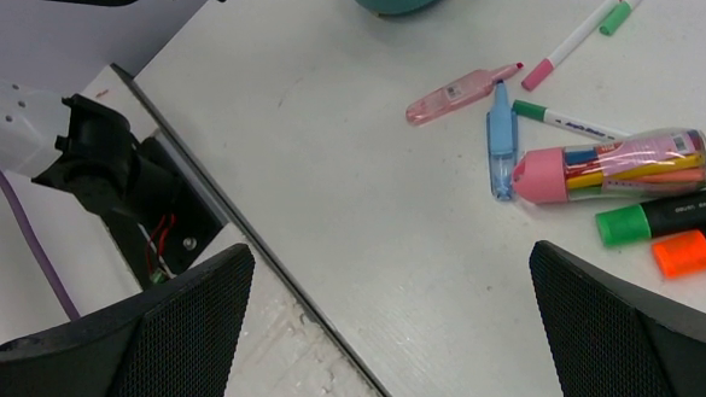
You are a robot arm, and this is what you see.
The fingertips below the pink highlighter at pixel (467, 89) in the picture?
Yes.
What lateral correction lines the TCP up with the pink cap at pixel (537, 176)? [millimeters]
Maybe 107 millimetres to the right.
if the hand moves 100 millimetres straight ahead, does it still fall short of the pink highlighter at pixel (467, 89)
yes
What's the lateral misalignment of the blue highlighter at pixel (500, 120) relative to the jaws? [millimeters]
Best guess: 92 millimetres to the right.
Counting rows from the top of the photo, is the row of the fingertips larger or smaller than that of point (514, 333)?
The row number is smaller for the fingertips.
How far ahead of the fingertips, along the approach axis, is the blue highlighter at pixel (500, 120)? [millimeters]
About 228 millimetres.
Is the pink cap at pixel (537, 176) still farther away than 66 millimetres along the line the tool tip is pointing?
yes
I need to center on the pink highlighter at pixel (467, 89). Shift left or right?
That's right.
